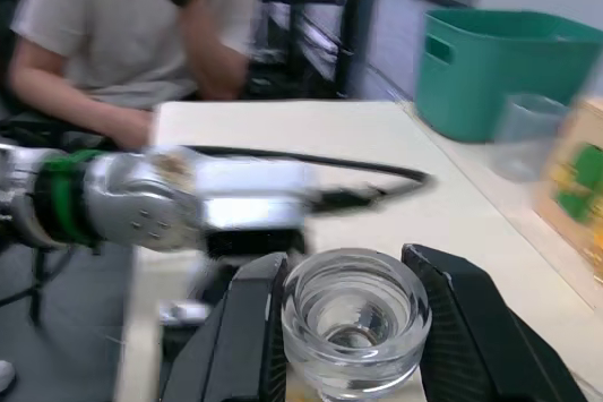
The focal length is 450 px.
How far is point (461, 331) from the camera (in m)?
0.067
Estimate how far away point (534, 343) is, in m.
0.064
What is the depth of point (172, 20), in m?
0.878
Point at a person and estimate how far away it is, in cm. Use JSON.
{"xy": [134, 19], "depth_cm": 85.6}
